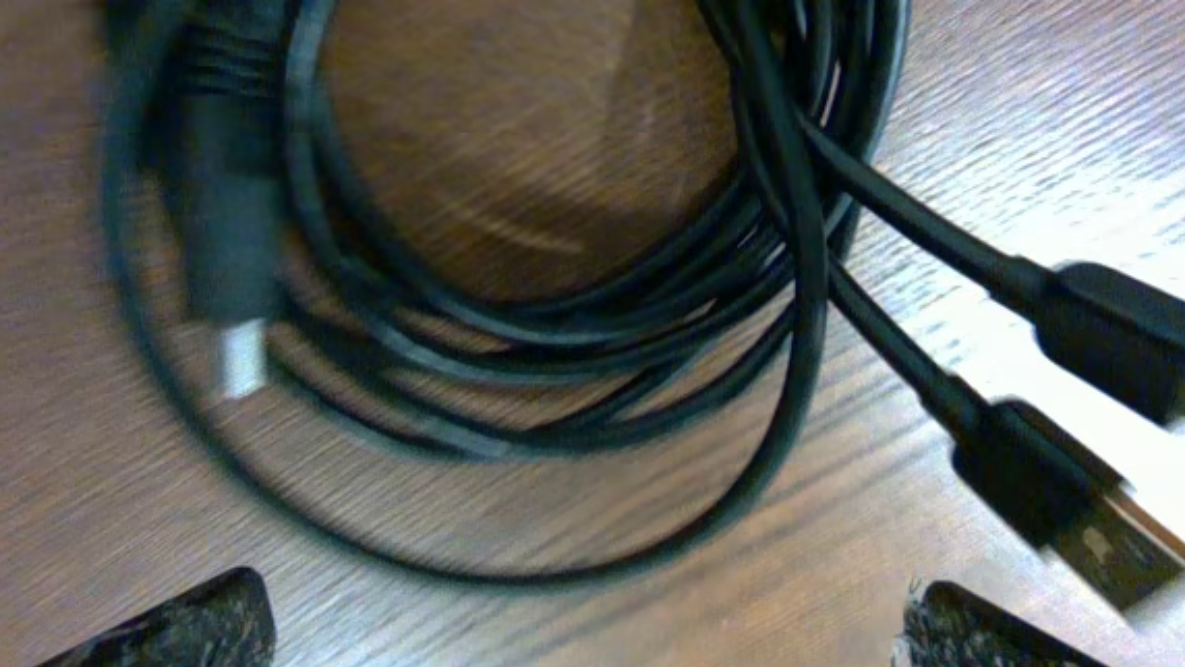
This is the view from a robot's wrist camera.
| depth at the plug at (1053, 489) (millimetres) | 91 |
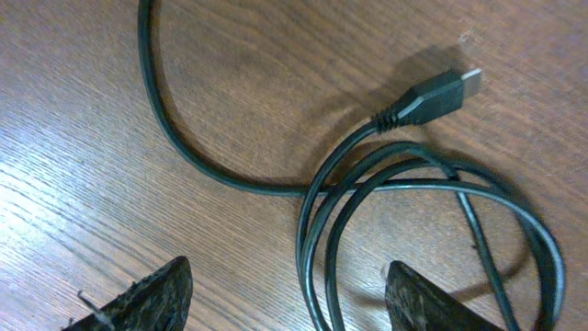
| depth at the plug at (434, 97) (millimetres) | 139 |
